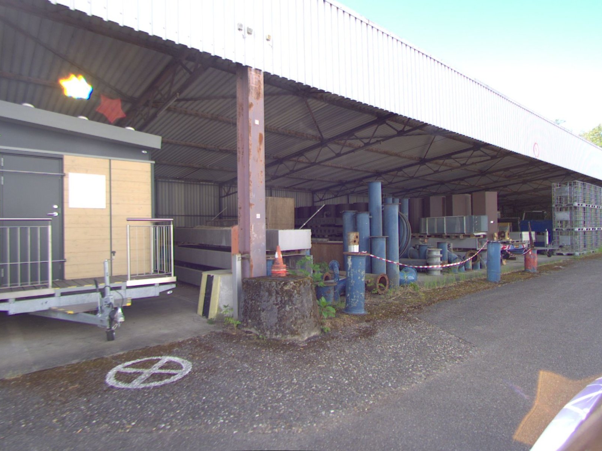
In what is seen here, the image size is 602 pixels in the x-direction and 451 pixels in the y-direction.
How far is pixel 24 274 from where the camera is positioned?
212 inches

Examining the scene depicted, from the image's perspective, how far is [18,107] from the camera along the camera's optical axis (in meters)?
5.15

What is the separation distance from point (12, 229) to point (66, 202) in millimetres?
830

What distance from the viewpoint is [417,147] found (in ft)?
60.5

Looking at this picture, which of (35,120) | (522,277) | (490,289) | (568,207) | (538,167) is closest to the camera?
(35,120)

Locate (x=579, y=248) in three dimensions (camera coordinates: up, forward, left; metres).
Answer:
(-1.15, 20.11, -14.24)

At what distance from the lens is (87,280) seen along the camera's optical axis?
562cm

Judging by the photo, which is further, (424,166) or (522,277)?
(424,166)

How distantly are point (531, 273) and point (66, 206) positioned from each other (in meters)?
12.3

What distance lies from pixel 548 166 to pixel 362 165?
47.8ft

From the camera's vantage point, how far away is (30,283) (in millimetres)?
5267

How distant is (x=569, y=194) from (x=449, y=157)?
5.84 m

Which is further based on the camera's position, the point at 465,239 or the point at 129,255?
the point at 465,239

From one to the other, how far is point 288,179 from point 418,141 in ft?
27.4

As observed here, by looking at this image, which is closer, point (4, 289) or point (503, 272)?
point (4, 289)

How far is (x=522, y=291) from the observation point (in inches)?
332

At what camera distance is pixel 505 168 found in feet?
80.4

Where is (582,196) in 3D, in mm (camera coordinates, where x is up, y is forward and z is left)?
(1306, 18442, -13189)

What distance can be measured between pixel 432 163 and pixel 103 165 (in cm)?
1960

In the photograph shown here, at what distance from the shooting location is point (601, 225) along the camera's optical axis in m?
20.7

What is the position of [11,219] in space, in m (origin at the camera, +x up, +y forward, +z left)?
(0.08, 4.49, 3.66)

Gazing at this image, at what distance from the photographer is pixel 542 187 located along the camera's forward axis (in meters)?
36.4

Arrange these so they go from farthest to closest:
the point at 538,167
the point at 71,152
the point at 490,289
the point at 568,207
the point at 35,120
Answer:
the point at 538,167 → the point at 568,207 → the point at 490,289 → the point at 71,152 → the point at 35,120
